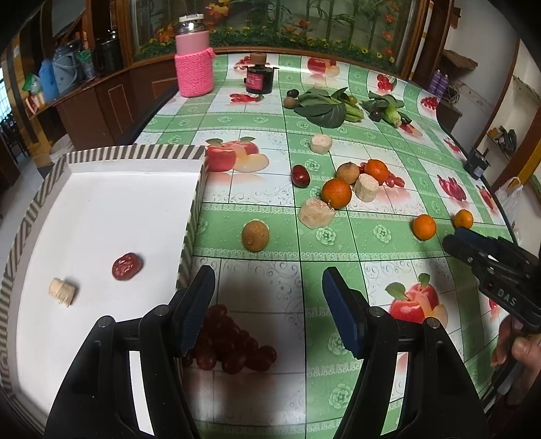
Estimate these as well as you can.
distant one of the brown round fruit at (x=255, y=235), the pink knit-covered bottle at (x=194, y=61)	The pink knit-covered bottle.
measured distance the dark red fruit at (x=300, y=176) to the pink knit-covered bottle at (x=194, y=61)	322 mm.
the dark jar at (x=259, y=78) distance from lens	352 mm.
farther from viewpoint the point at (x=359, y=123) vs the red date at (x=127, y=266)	The point at (x=359, y=123).
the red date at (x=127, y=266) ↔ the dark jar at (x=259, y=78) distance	401 mm.
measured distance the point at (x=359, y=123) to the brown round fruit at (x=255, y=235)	329 mm.
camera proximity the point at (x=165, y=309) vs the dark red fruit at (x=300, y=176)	The point at (x=165, y=309).
